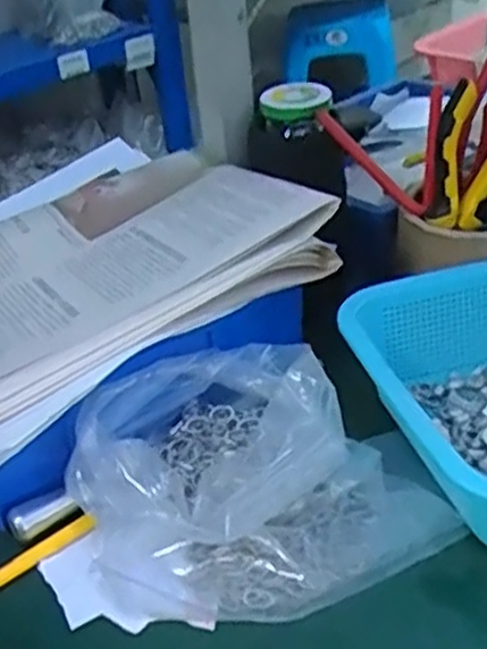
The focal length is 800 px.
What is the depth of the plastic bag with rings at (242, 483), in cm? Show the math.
Edge pixels: (73, 496), (439, 496)
Actual size ≈ 20.0 cm
Apparent size = 439 − 73 = 366 px
Distance from the camera = focal length × actual size ÷ apparent size = 800 × 20.0 ÷ 366 = 43.7 cm
